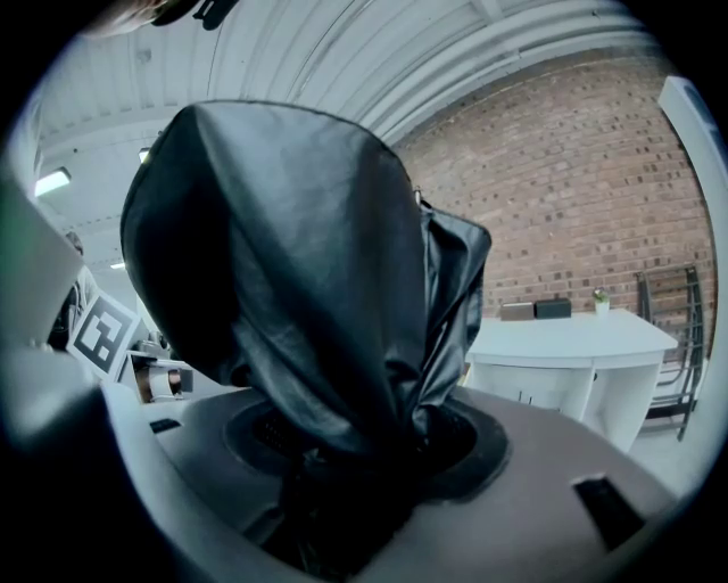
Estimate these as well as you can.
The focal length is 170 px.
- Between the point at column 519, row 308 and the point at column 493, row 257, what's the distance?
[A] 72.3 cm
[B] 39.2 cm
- B
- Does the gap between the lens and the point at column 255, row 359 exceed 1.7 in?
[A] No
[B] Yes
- B
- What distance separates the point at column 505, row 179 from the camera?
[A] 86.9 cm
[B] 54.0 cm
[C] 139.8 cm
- A
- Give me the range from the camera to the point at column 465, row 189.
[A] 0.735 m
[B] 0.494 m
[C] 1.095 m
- C
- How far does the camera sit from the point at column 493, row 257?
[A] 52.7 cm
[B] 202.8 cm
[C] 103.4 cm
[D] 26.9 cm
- C
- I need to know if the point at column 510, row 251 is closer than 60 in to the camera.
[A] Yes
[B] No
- A
